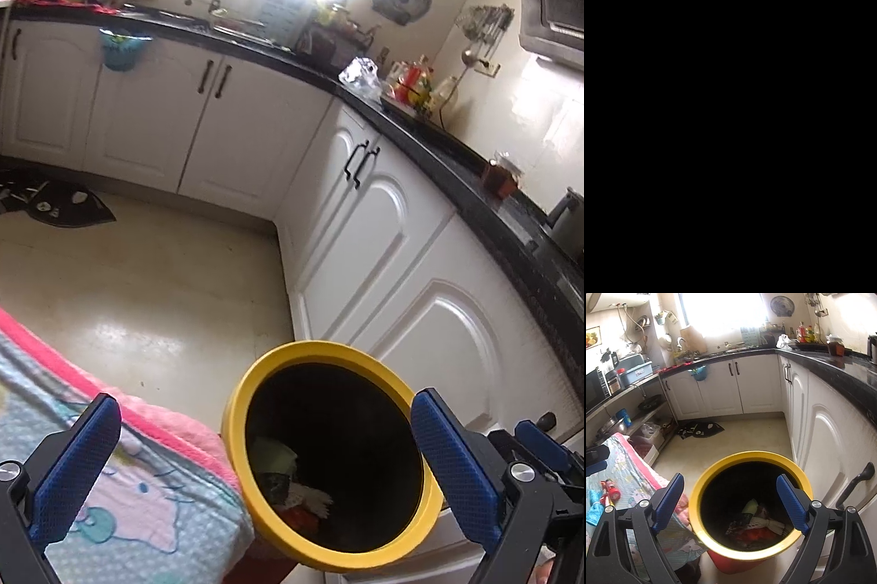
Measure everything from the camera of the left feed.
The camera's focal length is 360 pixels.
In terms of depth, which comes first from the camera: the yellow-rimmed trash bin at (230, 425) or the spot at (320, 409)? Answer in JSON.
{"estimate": "yellow-rimmed trash bin at (230, 425)"}
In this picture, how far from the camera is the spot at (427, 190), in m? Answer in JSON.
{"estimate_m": 0.625}
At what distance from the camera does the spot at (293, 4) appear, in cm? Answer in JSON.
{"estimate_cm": 128.2}
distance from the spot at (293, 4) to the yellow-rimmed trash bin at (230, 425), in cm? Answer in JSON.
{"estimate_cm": 177.5}
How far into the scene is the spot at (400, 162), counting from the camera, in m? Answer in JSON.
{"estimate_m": 0.728}
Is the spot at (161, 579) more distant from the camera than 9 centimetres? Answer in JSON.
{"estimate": true}
